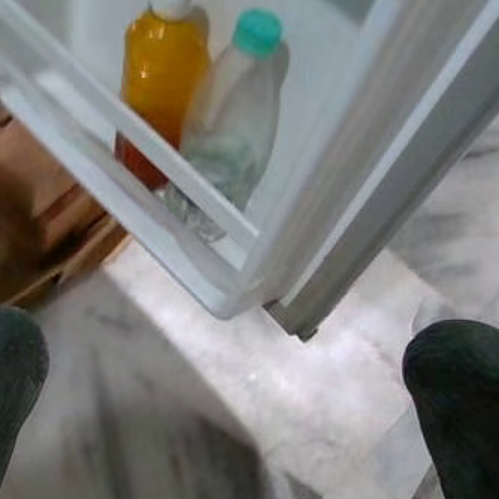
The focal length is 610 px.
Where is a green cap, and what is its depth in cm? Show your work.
Location: (256, 39)
Opposite edges: (252, 55), (264, 11)
Apparent span = sqrt((264 - 252)**2 + (55 - 11)**2) = 46 px
True span ~ 2.7 cm
Distance from the camera = focal length * true span / apparent span = 610 * 2.7 / 46 = 35.8 cm
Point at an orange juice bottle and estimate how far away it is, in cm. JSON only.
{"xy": [166, 44], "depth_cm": 42.6}
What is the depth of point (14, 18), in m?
0.497
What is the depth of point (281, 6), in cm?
39.2
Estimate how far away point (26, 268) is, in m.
0.838
